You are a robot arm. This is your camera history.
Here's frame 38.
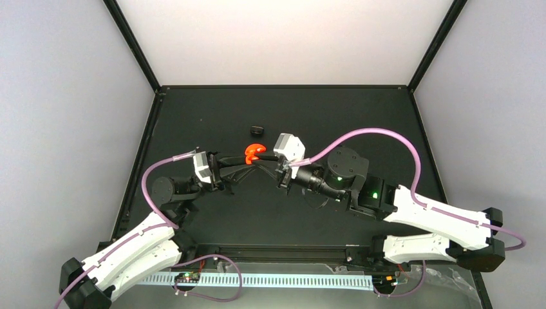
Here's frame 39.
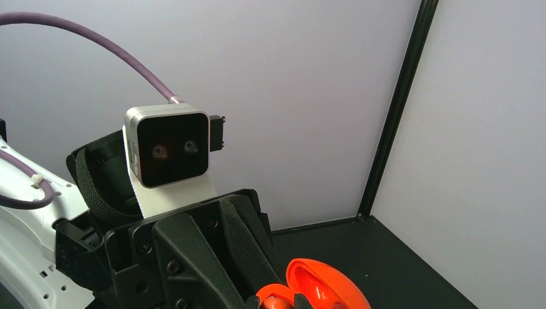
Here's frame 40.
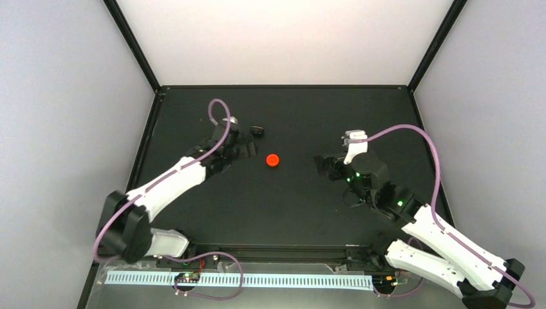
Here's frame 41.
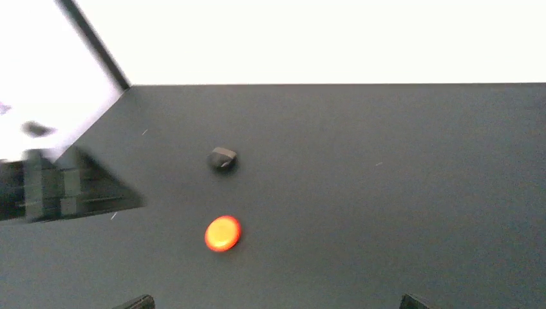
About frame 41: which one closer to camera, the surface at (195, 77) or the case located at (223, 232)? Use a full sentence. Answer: When the surface at (195, 77) and the case located at (223, 232) are compared by distance to the camera, the closer is the case located at (223, 232).
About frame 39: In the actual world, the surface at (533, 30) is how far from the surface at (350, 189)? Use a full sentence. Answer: The distance from the surface at (533, 30) to the surface at (350, 189) is 22.4 inches.
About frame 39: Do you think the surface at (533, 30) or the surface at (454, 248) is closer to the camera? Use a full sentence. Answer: Comparing how far the surface at (533, 30) and the surface at (454, 248) are from the camera, the nearer is the surface at (533, 30).
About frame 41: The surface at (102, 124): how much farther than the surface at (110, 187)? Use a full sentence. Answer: The offset in depth of the surface at (102, 124) relative to the surface at (110, 187) is 15.9 inches.
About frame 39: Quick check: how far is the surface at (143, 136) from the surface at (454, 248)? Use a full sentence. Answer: The surface at (454, 248) lies at a distance from the surface at (143, 136) of about 31.3 inches.
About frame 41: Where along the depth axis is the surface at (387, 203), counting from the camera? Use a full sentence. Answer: The image puts the surface at (387, 203) at a depth of 15.6 inches.
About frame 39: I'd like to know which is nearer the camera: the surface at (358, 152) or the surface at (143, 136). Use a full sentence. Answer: Comparing the surface at (358, 152) with the surface at (143, 136), the nearer to the camera is the surface at (143, 136).
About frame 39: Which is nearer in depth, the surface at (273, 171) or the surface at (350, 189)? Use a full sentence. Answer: Comparing the surface at (273, 171) with the surface at (350, 189), the nearer to the camera is the surface at (273, 171).
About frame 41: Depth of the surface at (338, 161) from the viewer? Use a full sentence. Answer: The surface at (338, 161) lies at roughly 18.5 inches from the camera.
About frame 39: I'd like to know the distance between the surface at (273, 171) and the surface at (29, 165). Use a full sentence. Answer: The segment joining the surface at (273, 171) and the surface at (29, 165) has a length of 21.4 inches.
